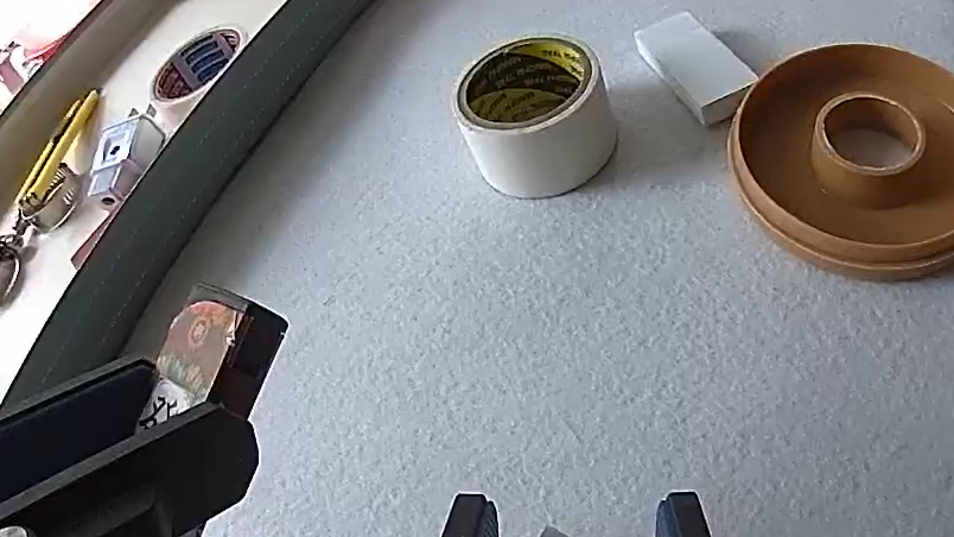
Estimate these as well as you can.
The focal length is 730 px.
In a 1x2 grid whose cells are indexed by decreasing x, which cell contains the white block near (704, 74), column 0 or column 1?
Column 0.
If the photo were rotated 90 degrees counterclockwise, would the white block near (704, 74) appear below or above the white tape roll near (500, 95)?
Above.
